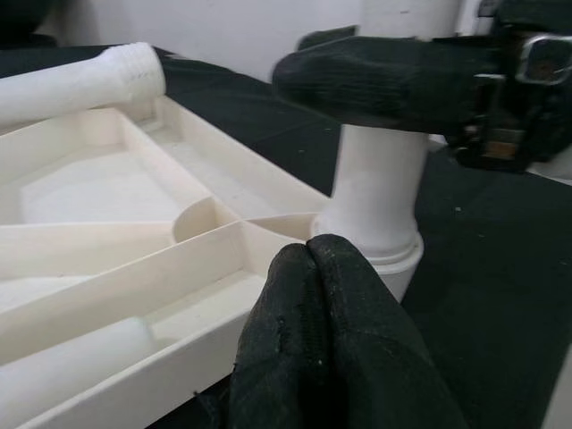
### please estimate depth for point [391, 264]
14.8cm.

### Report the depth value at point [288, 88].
9.8cm.

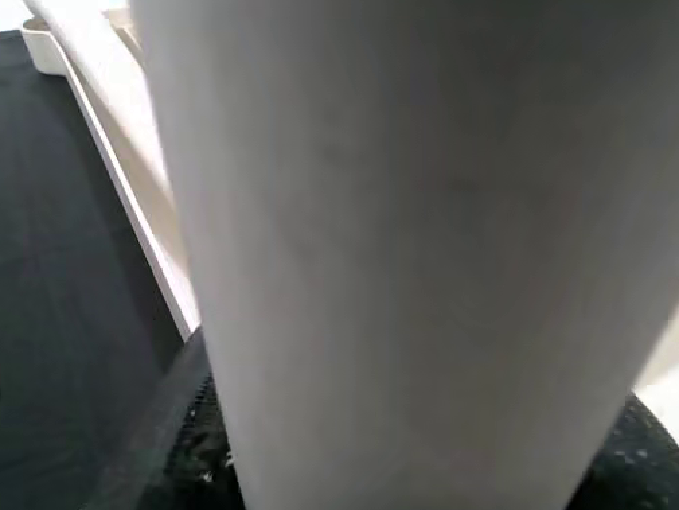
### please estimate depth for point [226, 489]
6.1cm.

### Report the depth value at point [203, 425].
6.2cm.

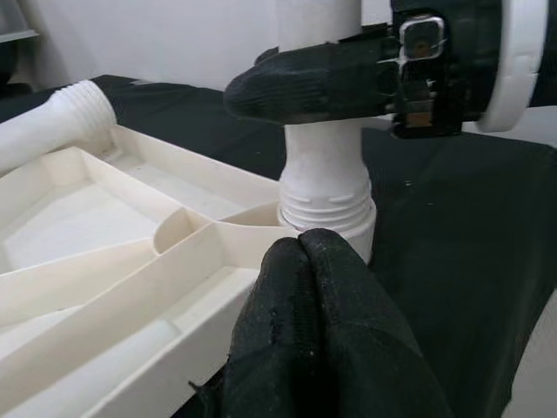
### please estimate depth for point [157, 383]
10.2cm.

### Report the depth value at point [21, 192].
26.6cm.

